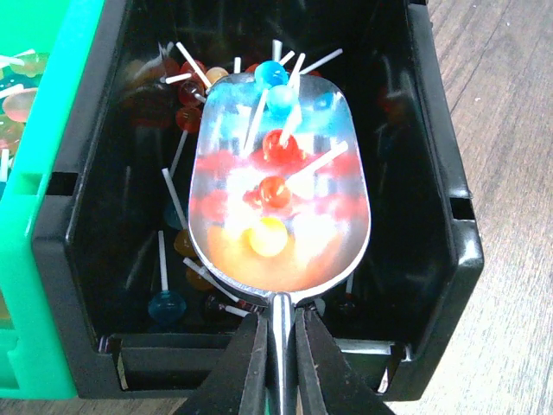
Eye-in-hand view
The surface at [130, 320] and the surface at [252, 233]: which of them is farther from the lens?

the surface at [130, 320]

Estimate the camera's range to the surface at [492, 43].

24.0 centimetres

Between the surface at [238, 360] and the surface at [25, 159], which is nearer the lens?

the surface at [238, 360]

